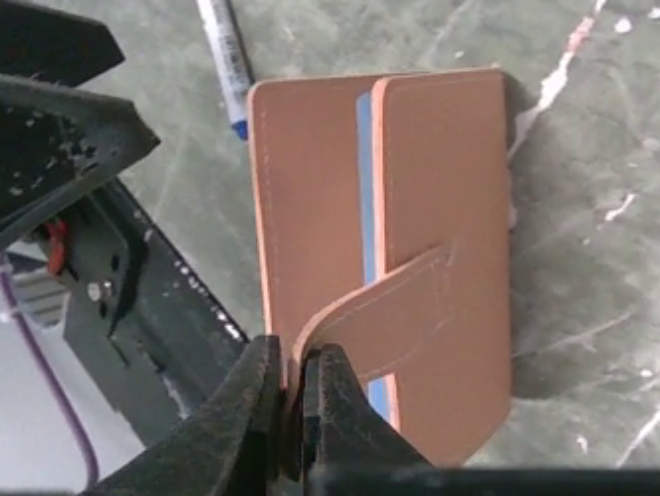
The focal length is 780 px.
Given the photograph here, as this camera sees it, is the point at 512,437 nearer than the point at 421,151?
No

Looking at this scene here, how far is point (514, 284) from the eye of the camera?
9.49 inches

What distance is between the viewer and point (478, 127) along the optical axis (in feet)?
0.704

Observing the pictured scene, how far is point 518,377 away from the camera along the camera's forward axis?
24.7 cm

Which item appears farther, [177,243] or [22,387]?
[22,387]

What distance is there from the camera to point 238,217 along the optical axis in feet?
1.094

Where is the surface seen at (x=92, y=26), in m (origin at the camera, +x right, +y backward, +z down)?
(-0.067, -0.221, -0.063)

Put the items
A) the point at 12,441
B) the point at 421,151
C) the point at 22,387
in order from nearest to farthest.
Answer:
1. the point at 421,151
2. the point at 22,387
3. the point at 12,441

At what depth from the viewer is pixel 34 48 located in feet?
0.718

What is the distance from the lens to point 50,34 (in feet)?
0.718

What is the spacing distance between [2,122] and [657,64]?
0.157 meters

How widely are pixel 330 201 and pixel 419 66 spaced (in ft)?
0.217

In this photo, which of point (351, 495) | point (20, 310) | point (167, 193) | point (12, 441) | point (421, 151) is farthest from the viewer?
point (12, 441)

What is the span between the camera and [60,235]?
42.8 cm

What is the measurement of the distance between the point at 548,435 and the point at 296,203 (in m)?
0.110

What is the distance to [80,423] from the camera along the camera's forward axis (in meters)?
0.467

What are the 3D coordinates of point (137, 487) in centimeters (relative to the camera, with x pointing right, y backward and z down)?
(-2.0, -8.0, 2.5)

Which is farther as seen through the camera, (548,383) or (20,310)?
(20,310)

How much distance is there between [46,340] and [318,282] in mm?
336

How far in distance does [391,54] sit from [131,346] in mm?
228

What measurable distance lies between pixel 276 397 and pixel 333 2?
0.190 meters

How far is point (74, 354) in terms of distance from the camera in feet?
1.524

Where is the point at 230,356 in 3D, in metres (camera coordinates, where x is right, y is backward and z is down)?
(-0.045, -0.356, 0.049)
